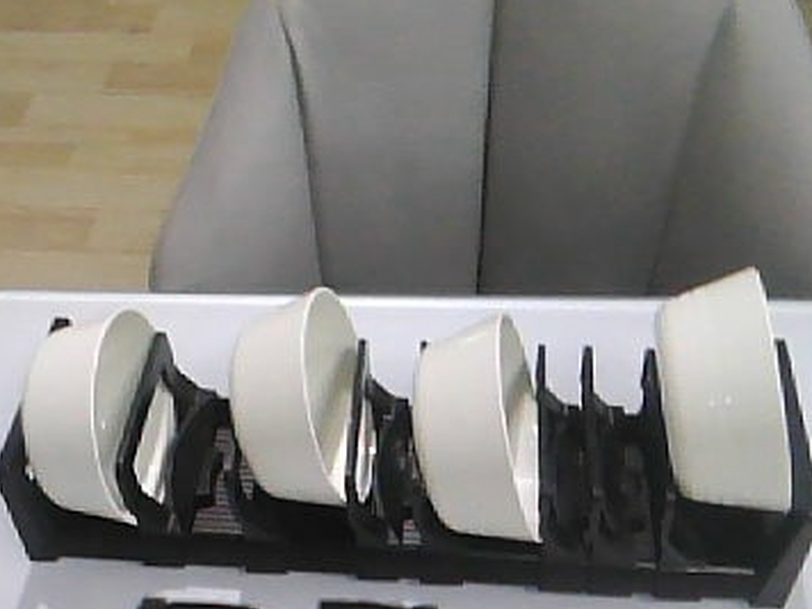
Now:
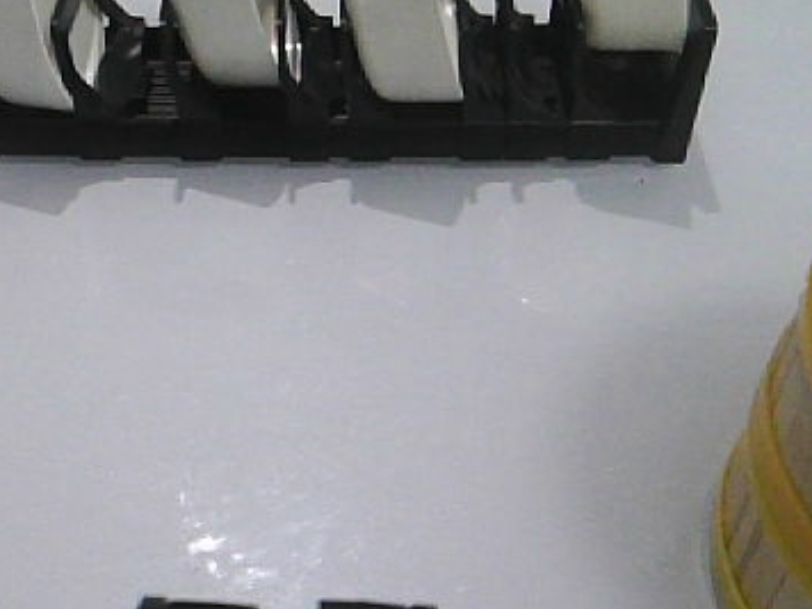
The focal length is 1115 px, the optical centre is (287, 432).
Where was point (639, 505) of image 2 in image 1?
out of view
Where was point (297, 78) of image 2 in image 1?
[365, 491]
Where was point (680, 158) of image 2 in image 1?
[781, 603]
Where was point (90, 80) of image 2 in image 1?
[151, 486]
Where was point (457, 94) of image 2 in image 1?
[530, 533]
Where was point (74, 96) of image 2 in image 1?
[137, 511]
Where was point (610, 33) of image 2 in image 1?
[704, 489]
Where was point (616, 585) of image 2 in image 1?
out of view
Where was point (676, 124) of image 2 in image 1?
[775, 578]
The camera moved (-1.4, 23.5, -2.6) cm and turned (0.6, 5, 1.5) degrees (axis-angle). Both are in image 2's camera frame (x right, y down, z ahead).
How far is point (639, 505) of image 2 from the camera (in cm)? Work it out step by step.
Same point in image 1: out of view, so can't triangulate
Estimated depth ≈ 46.1 cm
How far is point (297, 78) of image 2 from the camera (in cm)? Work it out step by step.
Same point in image 1: (365, 491)
Lens distortion: small
With the camera's turn undone = (365, 491) rotated by (-0.6, -5, -1.5) degrees = (269, 502)
Shift in y = 502 − 78 = 424 px
Pixels from centre = 502 − 432 = 70 px
Depth = (focal length × move down − pixels from centre × move ahead) ÷ shift = (1115 × 23.5 − 70 × (-2.6)) ÷ 424 = (26202.5 − (-182)) ÷ 424 = 26384.5 ÷ 424 = 62.2 cm
